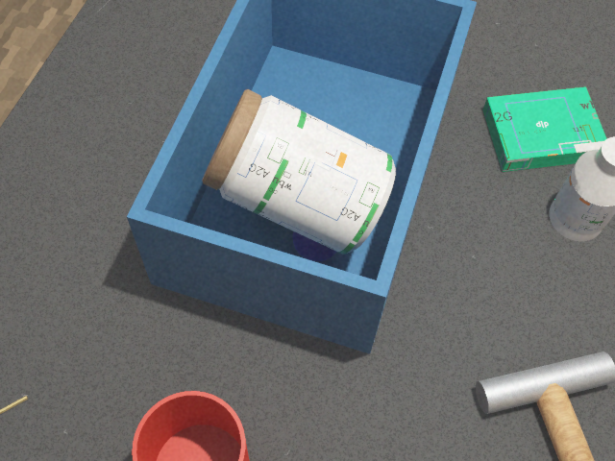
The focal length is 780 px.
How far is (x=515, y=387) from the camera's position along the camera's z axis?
2.039 feet

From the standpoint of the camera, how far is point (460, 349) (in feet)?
2.18

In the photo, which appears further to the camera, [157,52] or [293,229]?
[157,52]

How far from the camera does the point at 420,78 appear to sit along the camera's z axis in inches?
30.86

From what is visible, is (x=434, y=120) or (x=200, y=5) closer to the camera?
(x=434, y=120)

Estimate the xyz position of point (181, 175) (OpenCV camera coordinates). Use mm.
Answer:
(-104, -45, 644)

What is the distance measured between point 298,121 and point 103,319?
0.25 metres

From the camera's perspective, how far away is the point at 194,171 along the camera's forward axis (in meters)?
0.68

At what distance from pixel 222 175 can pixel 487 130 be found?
0.32 metres

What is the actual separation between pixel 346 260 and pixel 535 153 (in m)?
0.21

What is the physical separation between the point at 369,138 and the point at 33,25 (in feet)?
3.67

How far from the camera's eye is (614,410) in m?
0.64

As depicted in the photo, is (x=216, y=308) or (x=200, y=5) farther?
(x=200, y=5)

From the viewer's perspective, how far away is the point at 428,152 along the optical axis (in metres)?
0.61

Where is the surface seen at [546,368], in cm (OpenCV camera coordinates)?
(19.3, 11.2, 63.3)

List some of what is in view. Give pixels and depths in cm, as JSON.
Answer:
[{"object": "box", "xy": [543, 128], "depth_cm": 74.9}]

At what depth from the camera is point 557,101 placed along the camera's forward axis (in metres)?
0.77

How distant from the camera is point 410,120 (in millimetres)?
772
